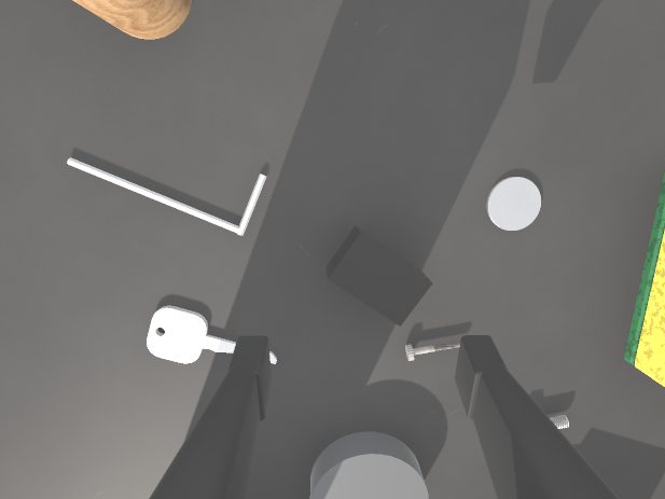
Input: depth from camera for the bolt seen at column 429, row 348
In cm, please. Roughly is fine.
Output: 20 centimetres
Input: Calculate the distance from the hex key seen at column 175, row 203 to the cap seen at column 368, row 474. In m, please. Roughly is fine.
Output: 0.15 metres
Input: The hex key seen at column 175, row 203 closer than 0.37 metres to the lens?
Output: yes
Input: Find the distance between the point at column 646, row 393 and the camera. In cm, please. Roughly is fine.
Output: 22 centimetres
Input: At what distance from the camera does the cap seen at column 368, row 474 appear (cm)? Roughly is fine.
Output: 20 centimetres
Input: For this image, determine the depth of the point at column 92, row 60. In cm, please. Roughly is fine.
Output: 18 centimetres
